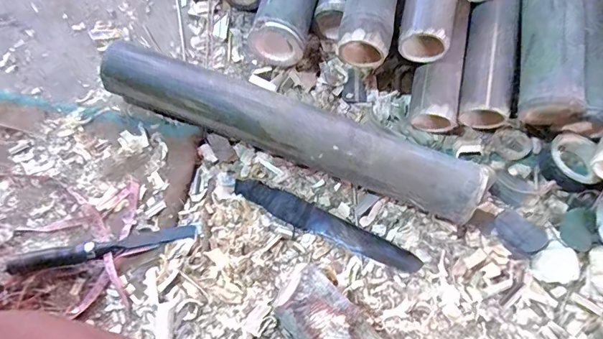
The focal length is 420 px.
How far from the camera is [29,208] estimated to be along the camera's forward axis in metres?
0.57

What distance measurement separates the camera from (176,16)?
2.186 feet

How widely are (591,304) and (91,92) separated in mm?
738

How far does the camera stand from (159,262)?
0.55 meters

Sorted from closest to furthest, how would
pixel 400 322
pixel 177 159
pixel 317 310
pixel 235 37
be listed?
pixel 317 310 → pixel 400 322 → pixel 177 159 → pixel 235 37

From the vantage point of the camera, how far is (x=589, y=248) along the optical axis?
53.4cm

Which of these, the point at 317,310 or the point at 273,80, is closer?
the point at 317,310

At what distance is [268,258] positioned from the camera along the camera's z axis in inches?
21.55

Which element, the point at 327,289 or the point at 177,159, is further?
the point at 177,159

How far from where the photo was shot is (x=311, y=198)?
0.58 m

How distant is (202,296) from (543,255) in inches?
17.26

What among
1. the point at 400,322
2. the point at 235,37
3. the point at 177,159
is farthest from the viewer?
the point at 235,37

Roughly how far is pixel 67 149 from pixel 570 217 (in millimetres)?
688

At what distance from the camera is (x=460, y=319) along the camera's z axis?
0.51 meters

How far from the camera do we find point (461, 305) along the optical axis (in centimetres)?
52.1

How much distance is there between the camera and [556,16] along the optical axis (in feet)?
1.70

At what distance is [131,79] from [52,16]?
229 mm

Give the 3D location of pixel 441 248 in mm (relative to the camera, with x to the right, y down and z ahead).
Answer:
(184, 104, 550)

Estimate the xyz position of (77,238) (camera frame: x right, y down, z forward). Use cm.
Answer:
(-29.8, 9.2, 56.0)

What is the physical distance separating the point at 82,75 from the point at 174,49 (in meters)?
0.14

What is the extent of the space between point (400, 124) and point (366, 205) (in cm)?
12.9

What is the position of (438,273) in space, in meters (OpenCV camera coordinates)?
(0.176, 0.134, 0.540)

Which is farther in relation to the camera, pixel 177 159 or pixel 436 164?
pixel 177 159
